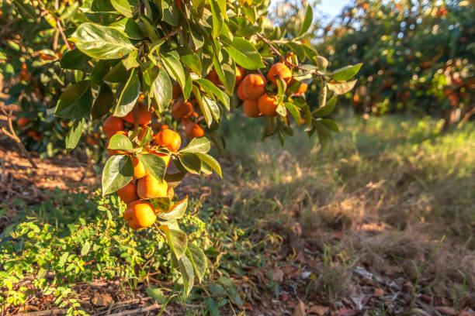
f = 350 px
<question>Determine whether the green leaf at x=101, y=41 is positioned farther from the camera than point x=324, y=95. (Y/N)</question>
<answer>N</answer>
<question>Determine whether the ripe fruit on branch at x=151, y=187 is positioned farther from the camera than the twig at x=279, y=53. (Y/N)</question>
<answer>N</answer>
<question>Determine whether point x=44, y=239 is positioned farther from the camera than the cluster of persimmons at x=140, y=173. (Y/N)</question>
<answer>Y</answer>
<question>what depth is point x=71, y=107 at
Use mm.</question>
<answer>774 millimetres</answer>
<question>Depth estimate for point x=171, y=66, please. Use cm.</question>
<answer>70.8 centimetres</answer>
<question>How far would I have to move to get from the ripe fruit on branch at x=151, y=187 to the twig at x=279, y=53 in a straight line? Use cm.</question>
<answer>54.6 centimetres</answer>
